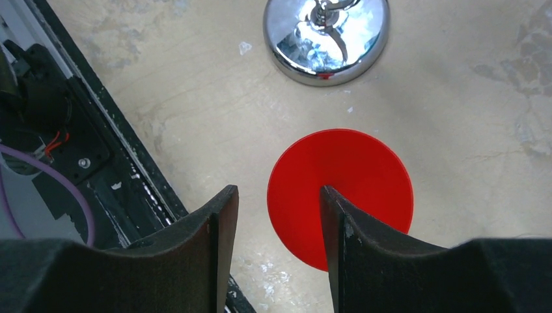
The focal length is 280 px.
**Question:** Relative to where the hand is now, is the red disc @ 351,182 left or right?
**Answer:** right

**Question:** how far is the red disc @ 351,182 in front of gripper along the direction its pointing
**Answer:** Around 0.4 inches forward.

